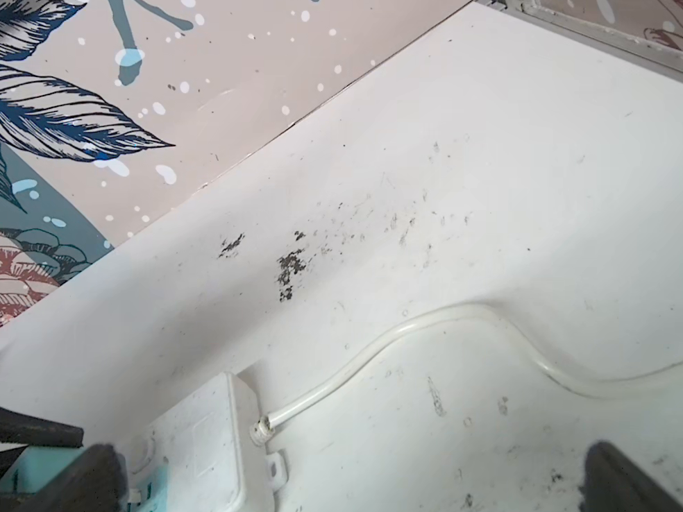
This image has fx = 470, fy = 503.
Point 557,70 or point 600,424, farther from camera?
point 557,70
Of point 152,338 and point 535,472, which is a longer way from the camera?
point 152,338
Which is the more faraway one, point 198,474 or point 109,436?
point 109,436
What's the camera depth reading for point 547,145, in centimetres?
approximately 30.2 cm
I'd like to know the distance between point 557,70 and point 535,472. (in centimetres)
approximately 27.4 cm
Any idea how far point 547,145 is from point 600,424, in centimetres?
approximately 17.3 cm
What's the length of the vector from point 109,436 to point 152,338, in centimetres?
approximately 7.5 cm
